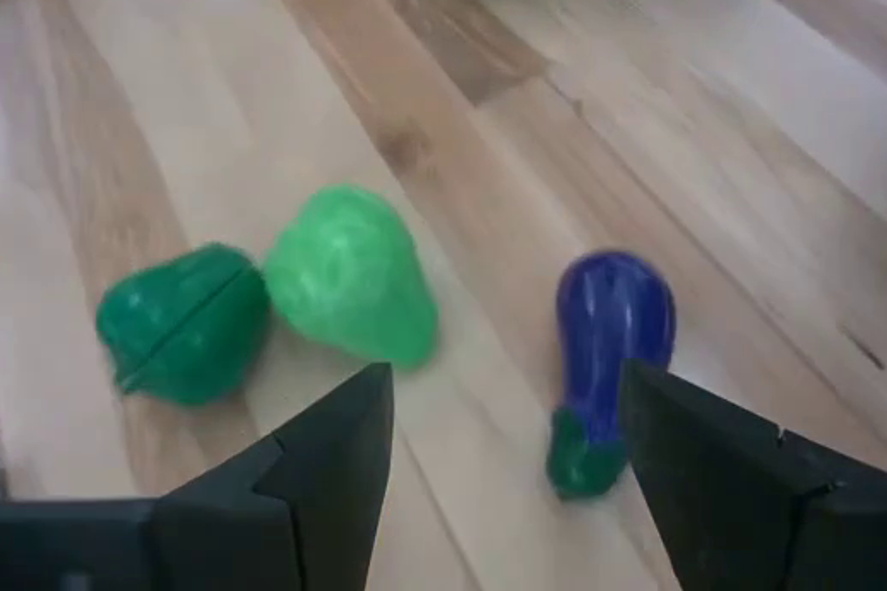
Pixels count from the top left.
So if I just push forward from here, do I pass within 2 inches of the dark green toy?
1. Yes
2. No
2.
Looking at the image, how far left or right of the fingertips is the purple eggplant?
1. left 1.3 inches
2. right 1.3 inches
2.
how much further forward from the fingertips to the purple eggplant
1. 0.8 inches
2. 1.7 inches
2.
